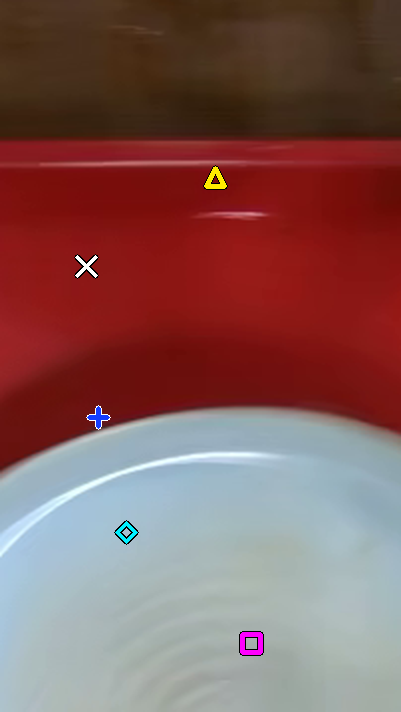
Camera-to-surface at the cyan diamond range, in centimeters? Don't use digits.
Fifteen centimetres
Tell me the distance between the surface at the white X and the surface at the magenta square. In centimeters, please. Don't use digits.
Ten centimetres
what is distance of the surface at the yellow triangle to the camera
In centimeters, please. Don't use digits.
Fifteen centimetres
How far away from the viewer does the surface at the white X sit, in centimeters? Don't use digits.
Fifteen centimetres
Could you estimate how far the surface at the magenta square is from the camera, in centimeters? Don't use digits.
Fifteen centimetres
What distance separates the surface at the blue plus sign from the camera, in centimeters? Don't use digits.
Sixteen centimetres
